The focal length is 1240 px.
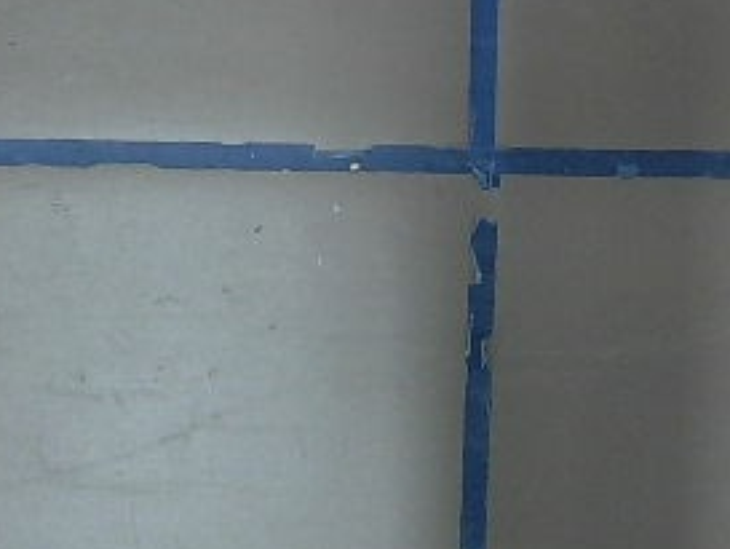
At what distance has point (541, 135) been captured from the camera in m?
0.46

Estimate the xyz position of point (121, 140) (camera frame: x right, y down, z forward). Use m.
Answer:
(-0.090, -0.049, 0.456)

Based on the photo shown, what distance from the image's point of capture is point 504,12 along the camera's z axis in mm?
447

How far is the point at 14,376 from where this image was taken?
47.4 centimetres

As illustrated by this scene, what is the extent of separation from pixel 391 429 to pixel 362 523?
0.04 m

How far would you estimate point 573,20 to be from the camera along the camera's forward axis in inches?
17.59

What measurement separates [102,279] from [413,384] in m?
0.12

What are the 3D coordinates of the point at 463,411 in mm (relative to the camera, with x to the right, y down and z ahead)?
(38, 52, 475)

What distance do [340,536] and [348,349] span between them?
0.07m

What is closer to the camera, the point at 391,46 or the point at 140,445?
the point at 391,46

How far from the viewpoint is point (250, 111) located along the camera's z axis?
0.45m

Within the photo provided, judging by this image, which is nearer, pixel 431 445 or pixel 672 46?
pixel 672 46

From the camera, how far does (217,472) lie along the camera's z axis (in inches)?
18.92

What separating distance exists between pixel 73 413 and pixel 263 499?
80mm

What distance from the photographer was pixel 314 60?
0.45 meters

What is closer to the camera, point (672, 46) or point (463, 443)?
point (672, 46)

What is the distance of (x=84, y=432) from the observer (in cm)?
47.8

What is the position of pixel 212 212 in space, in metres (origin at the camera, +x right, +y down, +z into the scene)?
(-0.057, -0.023, 0.461)

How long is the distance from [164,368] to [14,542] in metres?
0.09

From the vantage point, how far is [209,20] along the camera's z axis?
44.8 cm

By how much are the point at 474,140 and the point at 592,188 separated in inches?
1.86
